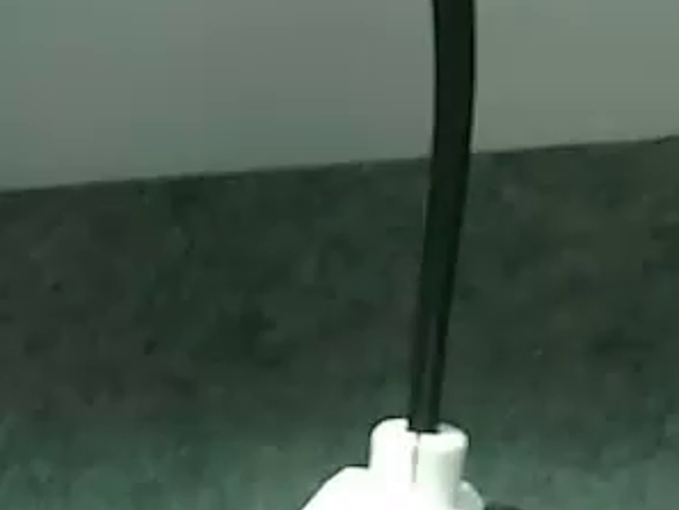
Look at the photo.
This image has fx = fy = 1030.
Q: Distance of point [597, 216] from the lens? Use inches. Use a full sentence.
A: The z-distance from the camera to point [597, 216] is 11.6 in.
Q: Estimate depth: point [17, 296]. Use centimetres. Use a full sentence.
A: The camera is separated from point [17, 296] by 35.8 cm.
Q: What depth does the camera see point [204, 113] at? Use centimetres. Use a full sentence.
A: Seen from the camera, point [204, 113] lies at a depth of 33.6 cm.
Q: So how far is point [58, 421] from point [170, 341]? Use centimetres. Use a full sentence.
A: The straight-line distance between point [58, 421] and point [170, 341] is 4.1 cm.
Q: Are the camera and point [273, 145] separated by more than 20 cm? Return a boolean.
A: True
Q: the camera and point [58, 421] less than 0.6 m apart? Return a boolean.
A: True
